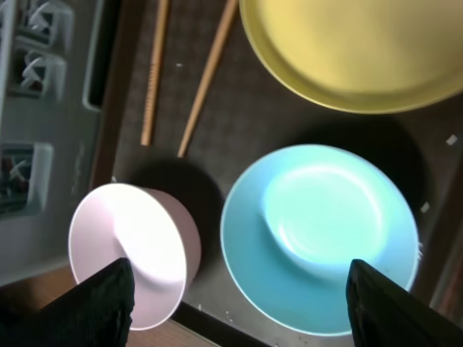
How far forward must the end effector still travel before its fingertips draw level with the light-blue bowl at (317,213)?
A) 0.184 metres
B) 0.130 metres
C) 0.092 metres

B

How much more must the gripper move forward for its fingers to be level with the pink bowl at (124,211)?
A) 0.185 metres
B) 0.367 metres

A

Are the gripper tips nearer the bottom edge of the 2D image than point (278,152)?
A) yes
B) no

A

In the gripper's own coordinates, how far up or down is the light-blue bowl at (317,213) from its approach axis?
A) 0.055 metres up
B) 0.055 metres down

B

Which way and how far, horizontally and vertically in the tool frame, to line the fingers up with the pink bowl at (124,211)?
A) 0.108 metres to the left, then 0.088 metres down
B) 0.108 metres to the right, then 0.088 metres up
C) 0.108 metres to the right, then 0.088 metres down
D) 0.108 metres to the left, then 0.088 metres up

A

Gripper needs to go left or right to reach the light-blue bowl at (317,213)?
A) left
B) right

B

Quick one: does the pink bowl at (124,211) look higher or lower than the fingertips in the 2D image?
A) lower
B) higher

B

